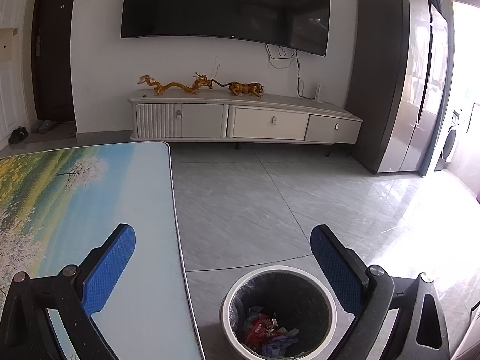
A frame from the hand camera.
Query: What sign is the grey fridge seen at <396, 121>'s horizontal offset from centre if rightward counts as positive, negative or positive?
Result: positive
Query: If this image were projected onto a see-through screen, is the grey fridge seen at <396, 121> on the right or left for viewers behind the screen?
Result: left
